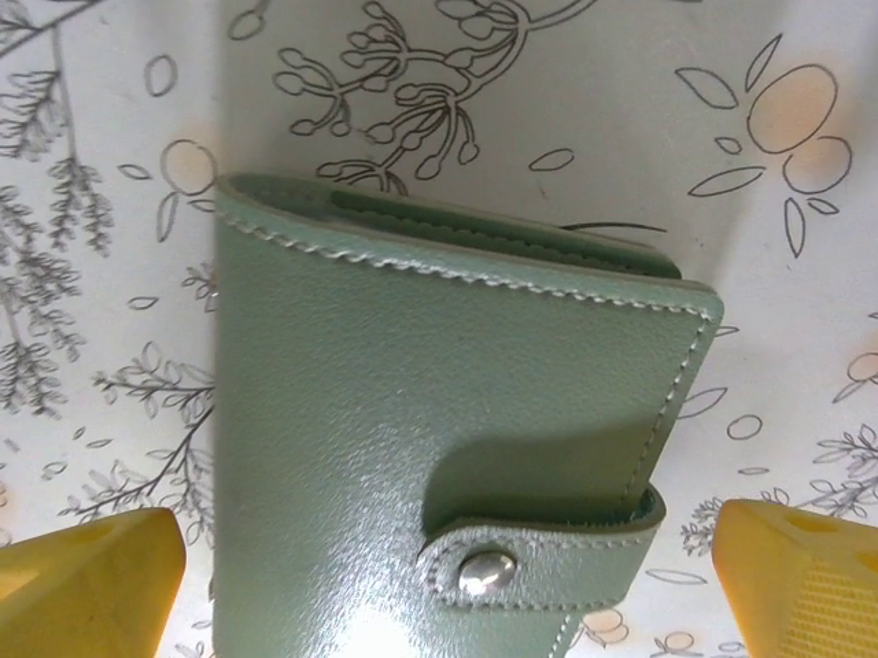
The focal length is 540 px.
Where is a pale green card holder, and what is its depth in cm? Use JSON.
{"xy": [453, 384], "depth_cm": 7.3}
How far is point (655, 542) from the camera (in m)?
0.12
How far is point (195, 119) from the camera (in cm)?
8.4
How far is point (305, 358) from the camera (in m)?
0.07
